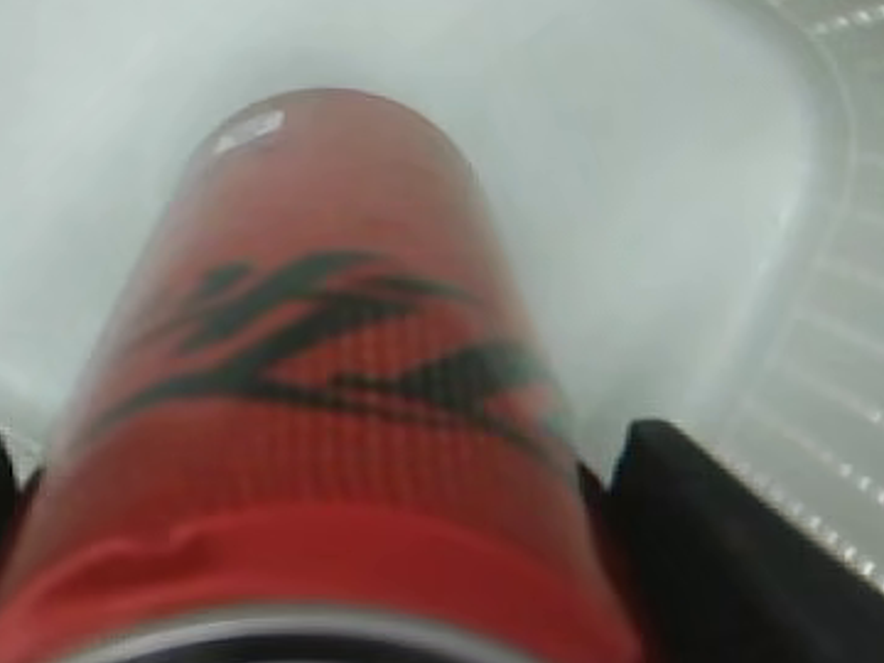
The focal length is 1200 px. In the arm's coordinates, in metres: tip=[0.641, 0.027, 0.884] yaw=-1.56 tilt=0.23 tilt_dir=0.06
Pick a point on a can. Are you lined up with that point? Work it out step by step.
Can: at (340, 369)
Going straight down, the gripper lands at: (319, 527)
Offset right in the picture ≈ 0.001 m
Offset up in the picture ≈ 0.025 m
Picture right, in the arm's axes = (cos(yaw), sin(yaw)) = (cos(-1.56), sin(-1.56)) = (0.011, -1.000)
Picture up, in the arm's axes = (-sin(yaw), cos(yaw)) = (1.000, 0.011)
Move = offset right * picture right + offset up * picture up = 0.001 * (0.011, -1.000) + 0.025 * (1.000, 0.011) = (0.025, -0.001) m
Goal = tip + move = (0.641, 0.027) + (0.025, -0.001) = (0.666, 0.026) m
Distance to move = sqrt(0.025^2 + (-0.001)^2) = 0.025 m
Lined up (within 0.02 m)? 0.025 >= 0.02, so no
